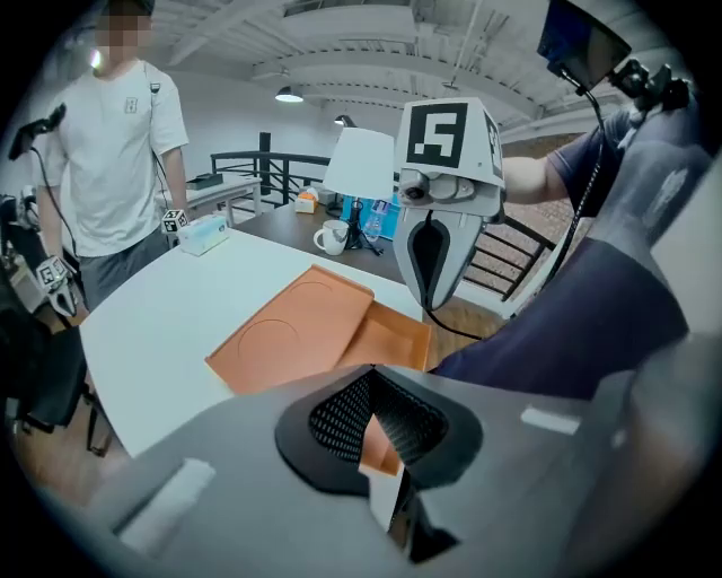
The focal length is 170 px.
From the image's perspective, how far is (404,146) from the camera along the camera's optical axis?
0.128m

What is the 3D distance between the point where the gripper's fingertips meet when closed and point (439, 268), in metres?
0.110

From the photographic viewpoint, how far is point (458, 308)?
182.4 centimetres

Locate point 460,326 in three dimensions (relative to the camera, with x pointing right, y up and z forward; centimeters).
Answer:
(101.3, -40.7, 161.7)

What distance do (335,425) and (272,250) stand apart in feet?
1.681

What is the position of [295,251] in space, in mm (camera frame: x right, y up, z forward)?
(-209, 112, 491)

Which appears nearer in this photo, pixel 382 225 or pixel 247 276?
pixel 247 276

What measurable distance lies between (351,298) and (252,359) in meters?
0.181

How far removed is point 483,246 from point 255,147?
4.026 m

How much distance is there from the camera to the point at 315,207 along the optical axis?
77.3cm

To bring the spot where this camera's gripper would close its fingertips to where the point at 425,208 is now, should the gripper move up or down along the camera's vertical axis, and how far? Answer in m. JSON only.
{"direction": "up", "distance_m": 0.134}

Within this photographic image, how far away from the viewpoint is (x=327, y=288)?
0.302m

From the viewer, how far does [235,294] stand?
328 mm

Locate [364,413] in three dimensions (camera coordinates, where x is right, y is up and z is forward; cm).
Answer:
(0.1, -8.1, 9.5)

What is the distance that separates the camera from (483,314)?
1.863 meters

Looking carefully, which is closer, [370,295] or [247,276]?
[370,295]

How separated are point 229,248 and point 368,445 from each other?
58.6cm

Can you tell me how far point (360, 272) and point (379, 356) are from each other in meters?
0.257

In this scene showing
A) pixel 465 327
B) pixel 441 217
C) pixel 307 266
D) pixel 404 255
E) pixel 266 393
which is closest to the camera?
pixel 266 393

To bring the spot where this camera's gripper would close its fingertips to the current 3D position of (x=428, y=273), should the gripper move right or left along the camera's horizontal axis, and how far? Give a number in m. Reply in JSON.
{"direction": "right", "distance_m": 0.062}

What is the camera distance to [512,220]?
1301mm

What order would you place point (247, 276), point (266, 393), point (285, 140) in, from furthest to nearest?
point (285, 140) > point (247, 276) > point (266, 393)

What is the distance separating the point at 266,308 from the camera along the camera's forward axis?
24.3 centimetres

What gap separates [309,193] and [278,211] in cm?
17.5

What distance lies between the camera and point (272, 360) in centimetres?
19.5

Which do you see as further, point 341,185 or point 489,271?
point 489,271

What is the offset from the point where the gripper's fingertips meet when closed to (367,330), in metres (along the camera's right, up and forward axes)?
(-0.001, -0.030, 0.220)
